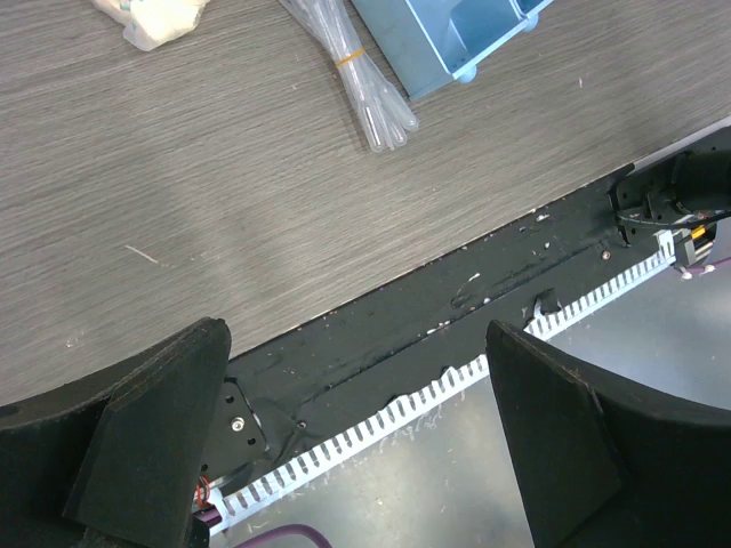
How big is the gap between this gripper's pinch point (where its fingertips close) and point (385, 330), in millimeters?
247

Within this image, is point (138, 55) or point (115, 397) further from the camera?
point (138, 55)

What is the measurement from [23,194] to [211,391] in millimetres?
256

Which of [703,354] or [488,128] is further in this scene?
[703,354]

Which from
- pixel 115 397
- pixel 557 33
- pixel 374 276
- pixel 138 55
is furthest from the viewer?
pixel 557 33

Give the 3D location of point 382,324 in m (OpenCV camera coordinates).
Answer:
(0.013, 0.042, 0.391)

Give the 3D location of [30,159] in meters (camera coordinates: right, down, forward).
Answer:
(-0.221, -0.077, 0.292)

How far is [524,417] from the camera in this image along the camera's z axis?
11.7 cm

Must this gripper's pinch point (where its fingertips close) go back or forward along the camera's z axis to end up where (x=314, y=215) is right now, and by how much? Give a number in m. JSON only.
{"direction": "forward", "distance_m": 0.211}

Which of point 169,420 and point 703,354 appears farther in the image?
point 703,354

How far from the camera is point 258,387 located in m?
0.361

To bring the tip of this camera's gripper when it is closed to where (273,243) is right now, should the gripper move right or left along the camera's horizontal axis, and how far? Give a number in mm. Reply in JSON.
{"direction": "left", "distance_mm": 70}

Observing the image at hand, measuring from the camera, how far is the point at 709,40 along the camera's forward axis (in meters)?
0.487

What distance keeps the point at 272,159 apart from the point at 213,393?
245mm

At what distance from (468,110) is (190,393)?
35.9 cm

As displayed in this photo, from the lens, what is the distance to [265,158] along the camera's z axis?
342 millimetres

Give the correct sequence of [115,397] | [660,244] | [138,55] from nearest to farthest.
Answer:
[115,397]
[138,55]
[660,244]

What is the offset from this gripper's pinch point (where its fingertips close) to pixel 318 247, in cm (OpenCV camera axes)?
(-3.6, -4.2, 21.5)

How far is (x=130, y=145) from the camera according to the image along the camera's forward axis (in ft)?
1.019

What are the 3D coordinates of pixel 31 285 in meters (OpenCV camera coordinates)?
(-0.227, 0.007, 0.300)

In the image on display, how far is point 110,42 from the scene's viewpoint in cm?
29.9

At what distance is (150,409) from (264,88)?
0.297m

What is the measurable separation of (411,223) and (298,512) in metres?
0.268

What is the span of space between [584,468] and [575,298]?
413 millimetres

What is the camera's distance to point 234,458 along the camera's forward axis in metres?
0.358

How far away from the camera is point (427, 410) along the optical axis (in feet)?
1.368

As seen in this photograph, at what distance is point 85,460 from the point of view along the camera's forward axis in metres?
0.072
